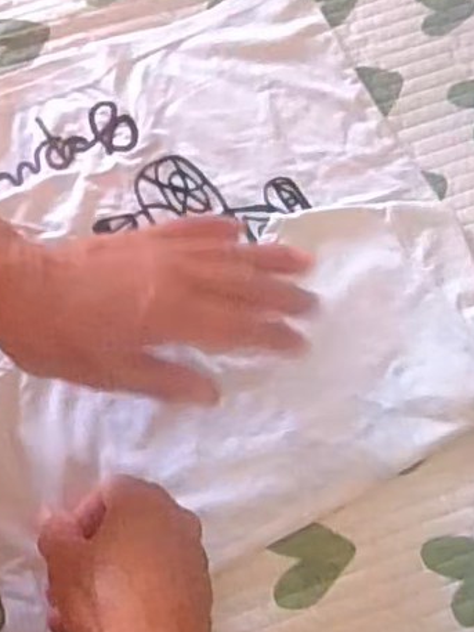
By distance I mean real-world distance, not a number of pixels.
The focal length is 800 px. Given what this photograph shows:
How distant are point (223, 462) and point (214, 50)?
0.931 ft

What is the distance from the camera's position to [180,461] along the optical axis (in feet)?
1.484

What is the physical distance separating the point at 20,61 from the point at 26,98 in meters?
0.034

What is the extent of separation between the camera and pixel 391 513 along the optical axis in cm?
45.3

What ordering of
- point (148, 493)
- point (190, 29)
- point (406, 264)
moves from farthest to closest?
point (190, 29)
point (406, 264)
point (148, 493)

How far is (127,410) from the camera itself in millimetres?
459

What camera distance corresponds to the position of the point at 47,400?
457mm

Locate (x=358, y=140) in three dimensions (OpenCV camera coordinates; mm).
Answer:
(79, -115, 534)

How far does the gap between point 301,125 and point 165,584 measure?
0.316 metres

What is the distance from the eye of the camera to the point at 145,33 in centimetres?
55.4

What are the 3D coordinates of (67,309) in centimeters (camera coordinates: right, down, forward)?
(-7.9, -0.3, 36.5)

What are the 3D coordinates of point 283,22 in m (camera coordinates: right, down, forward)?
(0.032, -0.203, 0.560)

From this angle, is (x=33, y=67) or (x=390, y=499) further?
(x=33, y=67)

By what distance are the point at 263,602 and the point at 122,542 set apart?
0.373 ft

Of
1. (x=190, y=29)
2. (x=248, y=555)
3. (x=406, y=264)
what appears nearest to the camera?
(x=248, y=555)

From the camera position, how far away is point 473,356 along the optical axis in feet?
1.565

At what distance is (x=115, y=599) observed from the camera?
33.6 centimetres

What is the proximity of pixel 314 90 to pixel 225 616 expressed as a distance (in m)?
0.339

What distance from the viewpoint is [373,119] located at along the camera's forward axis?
54.1 cm

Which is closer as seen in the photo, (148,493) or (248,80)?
(148,493)

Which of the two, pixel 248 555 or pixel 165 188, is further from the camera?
pixel 165 188

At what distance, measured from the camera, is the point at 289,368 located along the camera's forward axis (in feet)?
1.554

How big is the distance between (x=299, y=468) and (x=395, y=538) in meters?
0.064
